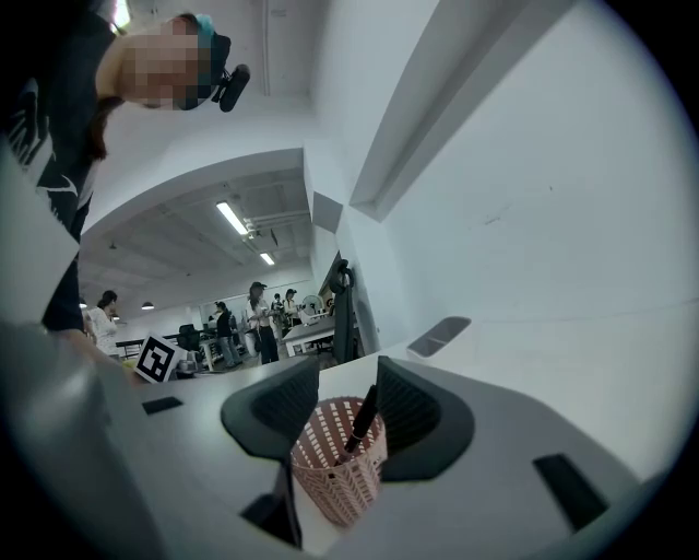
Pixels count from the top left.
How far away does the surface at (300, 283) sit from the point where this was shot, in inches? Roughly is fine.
Approximately 186 in
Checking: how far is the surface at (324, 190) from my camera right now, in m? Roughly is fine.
Approximately 0.92 m
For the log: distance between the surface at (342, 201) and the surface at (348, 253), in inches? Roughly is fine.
Approximately 13 in
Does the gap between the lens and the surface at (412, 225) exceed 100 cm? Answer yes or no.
No
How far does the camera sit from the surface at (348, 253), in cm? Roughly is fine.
Approximately 103 cm
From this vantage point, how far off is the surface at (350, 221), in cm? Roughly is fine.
Approximately 92 cm
